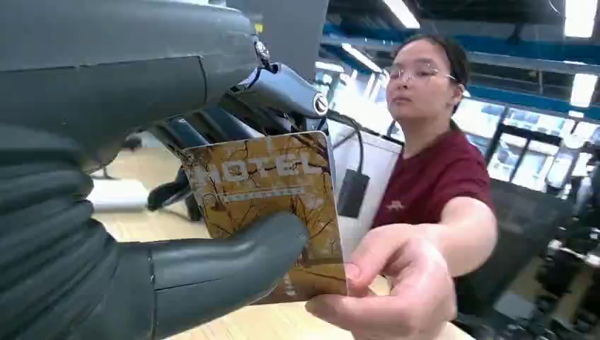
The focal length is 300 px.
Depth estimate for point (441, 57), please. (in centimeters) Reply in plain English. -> The camera's distance to point (441, 57) comes out to 59 centimeters.
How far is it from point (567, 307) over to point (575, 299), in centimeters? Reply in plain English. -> The distance of point (567, 307) from point (575, 299) is about 6 centimeters.
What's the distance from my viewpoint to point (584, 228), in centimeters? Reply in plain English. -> Measured from the camera, point (584, 228) is 141 centimeters away.
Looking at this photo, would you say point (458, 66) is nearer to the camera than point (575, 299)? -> Yes
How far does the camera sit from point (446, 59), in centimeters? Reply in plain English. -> Measured from the camera, point (446, 59) is 60 centimeters away.
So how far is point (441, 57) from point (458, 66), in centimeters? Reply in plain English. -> Measured in 3D, the distance from point (441, 57) to point (458, 66) is 4 centimeters.
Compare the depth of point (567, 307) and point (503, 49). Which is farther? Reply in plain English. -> Of point (567, 307) and point (503, 49), the more remote from the camera is point (503, 49).
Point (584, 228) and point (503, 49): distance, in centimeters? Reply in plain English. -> The direct distance between point (584, 228) and point (503, 49) works out to 197 centimeters.
